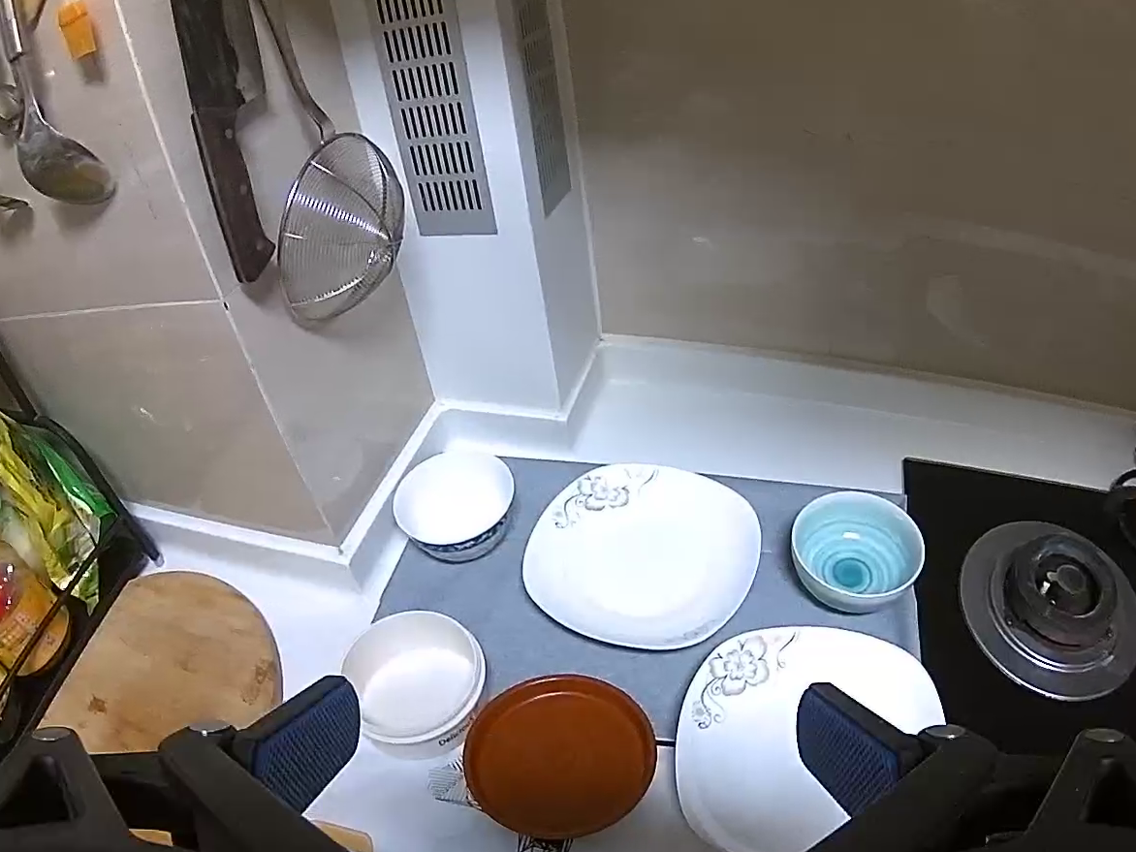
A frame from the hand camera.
**Which direction, right or left, would a robot push the strainer to get it to the blue bowl at (857, 549)?**
Right

**In the image, is the brown round plate at (558, 756) down or up with respect to the blue bowl at (857, 549)?**
Down

**State whether the round wooden board at (169, 654) lies to the right or left of the blue bowl at (857, 549) as seen in the image.**
Left

